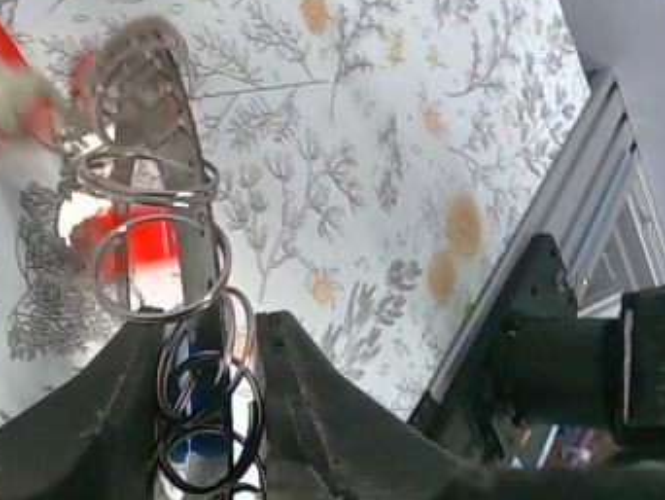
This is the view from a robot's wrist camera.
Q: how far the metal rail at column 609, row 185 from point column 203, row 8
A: 17.3 inches
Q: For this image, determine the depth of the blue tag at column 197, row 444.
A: 4.5 inches
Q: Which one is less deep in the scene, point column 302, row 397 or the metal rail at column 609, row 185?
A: point column 302, row 397
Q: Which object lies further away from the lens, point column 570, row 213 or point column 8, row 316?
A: point column 570, row 213
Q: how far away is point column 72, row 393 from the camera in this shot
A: 3.7 inches
